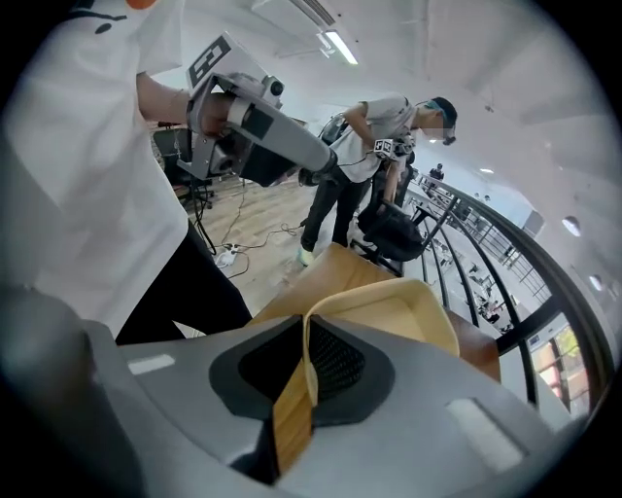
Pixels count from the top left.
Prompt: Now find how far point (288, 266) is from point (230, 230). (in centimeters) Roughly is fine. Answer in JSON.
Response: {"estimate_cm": 82}

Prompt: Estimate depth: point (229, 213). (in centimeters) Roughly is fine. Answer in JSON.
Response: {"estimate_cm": 178}

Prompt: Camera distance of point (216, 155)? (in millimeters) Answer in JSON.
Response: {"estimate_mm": 122}

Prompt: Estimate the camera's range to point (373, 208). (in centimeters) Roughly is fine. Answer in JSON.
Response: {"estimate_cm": 110}

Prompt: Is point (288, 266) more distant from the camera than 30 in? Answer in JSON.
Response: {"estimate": true}

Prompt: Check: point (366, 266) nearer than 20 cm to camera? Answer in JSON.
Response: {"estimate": false}

